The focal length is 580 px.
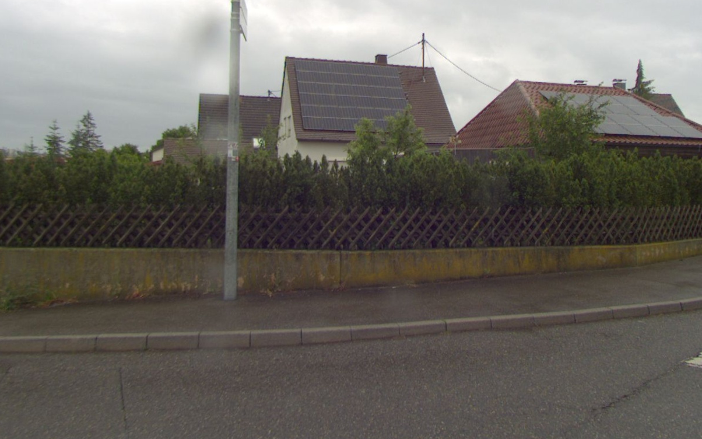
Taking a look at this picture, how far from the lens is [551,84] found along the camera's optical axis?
21874 mm

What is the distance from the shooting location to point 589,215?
30.0ft

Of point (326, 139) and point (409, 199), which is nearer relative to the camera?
point (409, 199)

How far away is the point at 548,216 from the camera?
8926 millimetres

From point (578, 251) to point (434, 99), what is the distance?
2587 centimetres

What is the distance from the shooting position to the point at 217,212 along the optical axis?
7865mm

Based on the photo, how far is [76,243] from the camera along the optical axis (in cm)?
793

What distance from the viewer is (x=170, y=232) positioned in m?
7.88

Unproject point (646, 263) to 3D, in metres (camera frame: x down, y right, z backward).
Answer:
(0.67, 4.76, -9.43)

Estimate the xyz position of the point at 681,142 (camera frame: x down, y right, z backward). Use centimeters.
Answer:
(-242, 1073, -1866)

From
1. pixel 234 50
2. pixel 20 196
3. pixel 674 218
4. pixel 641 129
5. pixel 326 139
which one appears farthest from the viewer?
pixel 326 139

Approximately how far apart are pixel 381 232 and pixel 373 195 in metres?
0.52

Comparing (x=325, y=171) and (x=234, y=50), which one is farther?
(x=325, y=171)

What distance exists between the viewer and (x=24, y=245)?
7951mm

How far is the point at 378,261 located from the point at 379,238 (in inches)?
15.8

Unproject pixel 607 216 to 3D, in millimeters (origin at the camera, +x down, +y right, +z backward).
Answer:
(-51, 4106, -9314)

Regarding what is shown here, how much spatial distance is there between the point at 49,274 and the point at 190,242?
1.92 metres

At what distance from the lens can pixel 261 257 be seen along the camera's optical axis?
7813 millimetres

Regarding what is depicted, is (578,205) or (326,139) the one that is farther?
(326,139)

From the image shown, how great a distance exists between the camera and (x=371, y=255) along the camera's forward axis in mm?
7964

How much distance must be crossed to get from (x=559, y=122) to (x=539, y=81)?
27.3 feet

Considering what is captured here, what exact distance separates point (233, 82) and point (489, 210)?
4.16 metres

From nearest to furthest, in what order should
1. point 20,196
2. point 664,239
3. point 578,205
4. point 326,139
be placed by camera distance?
point 20,196, point 578,205, point 664,239, point 326,139
